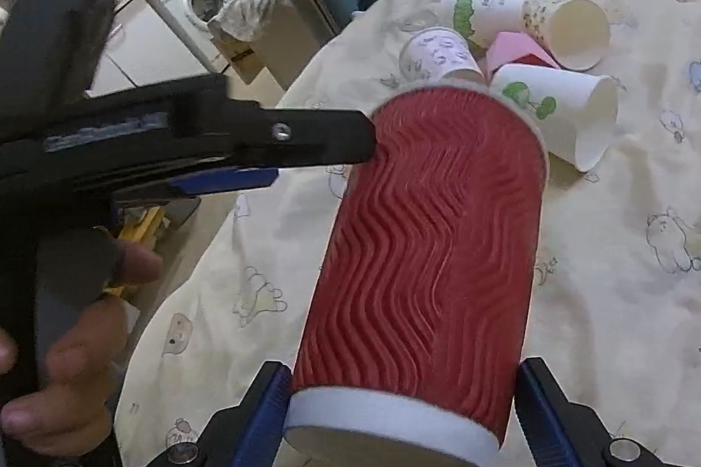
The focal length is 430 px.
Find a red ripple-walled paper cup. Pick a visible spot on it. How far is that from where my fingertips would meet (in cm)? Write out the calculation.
Where the fingertips would meet: at (406, 376), depth: about 12.9 cm
Red ripple-walled paper cup: at (414, 333), depth: about 10.0 cm
Ahead = object depth - fingertip depth = 10.0 - 12.9 = -2.9 cm
Right of the fingertips: about 0.2 cm
Down from the fingertips: about -1.9 cm
Total distance = sqrt(ahead^2 + right^2 + down^2) = sqrt((-2.9)^2 + 0.2^2 + (-1.9)^2) = 3.5 cm
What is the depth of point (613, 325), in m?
0.219
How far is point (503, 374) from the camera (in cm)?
10.6
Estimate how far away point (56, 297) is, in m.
0.099
